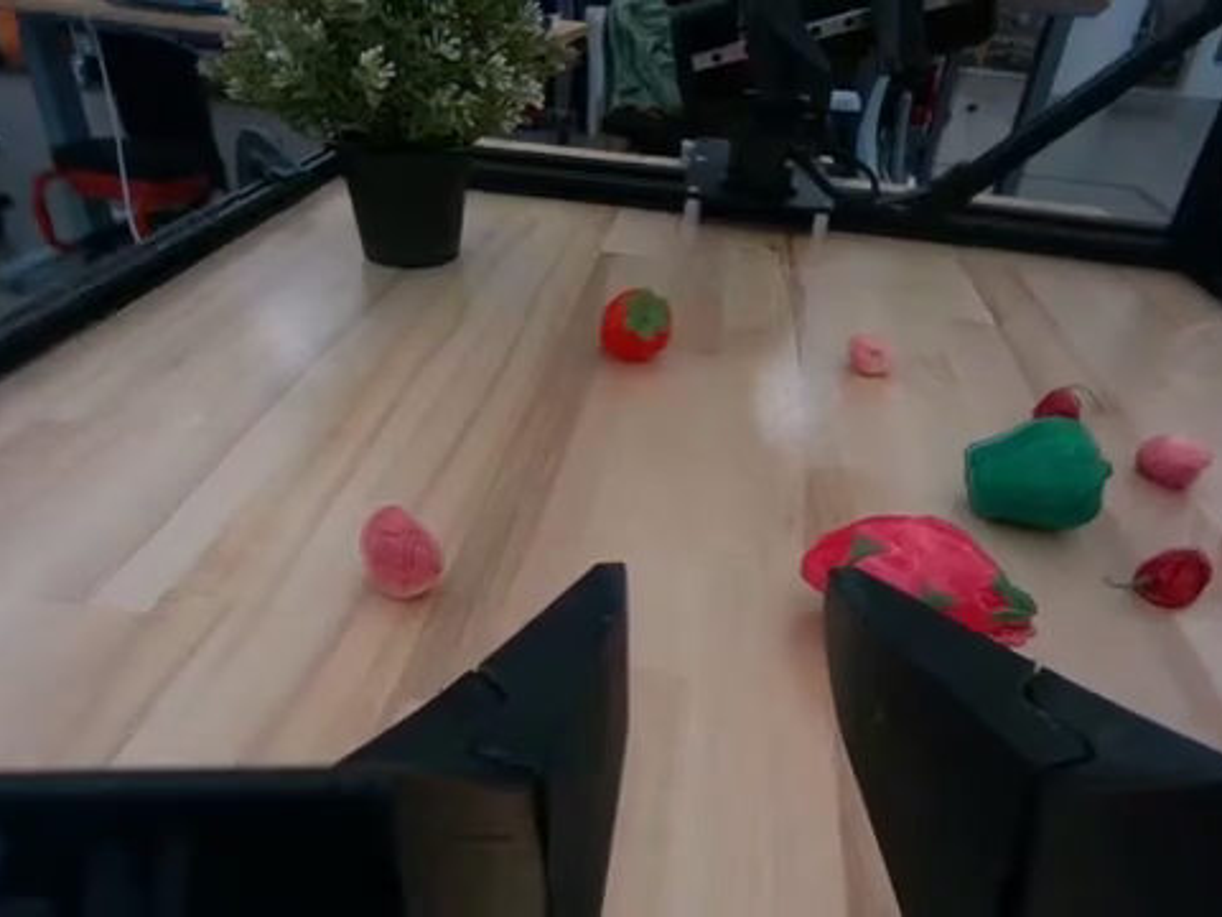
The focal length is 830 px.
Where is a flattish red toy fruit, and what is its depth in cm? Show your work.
Pixel: (637, 322)
Edges: (636, 289), (636, 360)
Size in the image = 360 − 289 = 71 px
Actual size ≈ 3.9 cm
Distance from the camera = focal length × actual size ÷ size in the image = 830 × 3.9 ÷ 71 = 45.6 cm
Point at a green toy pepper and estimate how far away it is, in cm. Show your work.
Pixel: (1034, 469)
Edges: (1038, 419), (1038, 528)
Size in the image = 528 − 419 = 109 px
Actual size ≈ 4.7 cm
Distance from the camera = focal length × actual size ÷ size in the image = 830 × 4.7 ÷ 109 = 35.8 cm
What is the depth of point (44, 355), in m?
0.41
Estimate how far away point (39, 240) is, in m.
3.04
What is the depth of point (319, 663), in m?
0.26
